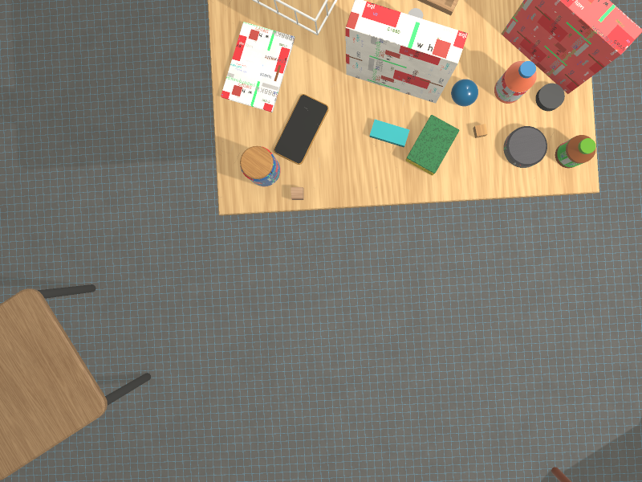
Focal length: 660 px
Q: Distance of the box at (400, 51) from the lens?
Options: 116 cm | 76 cm
A: 116 cm
Q: What distance is the ball at (465, 92) from the camera at?
Options: 73 cm | 39 cm | 137 cm
A: 137 cm
Q: Between the sponge at (432, 145) and the point at (558, 301), which is further from where the shot was taken?
Options: the sponge at (432, 145) | the point at (558, 301)
A: the point at (558, 301)
Q: Depth estimate for the point at (438, 79), please.
Options: 125 cm | 250 cm
A: 125 cm
Q: From where this photo was taken, how far away is the can at (525, 147)?
Options: 138 cm | 274 cm
A: 138 cm
Q: Assess if the point at (559, 58) is at a larger distance from the camera than the point at (204, 217).
Options: Yes | No
A: No
Q: What's the camera depth reading for the point at (550, 47)?
Options: 44 cm | 130 cm | 225 cm | 76 cm
A: 130 cm
Q: Depth reading at the point at (34, 164)?
Options: 242 cm | 131 cm
A: 242 cm
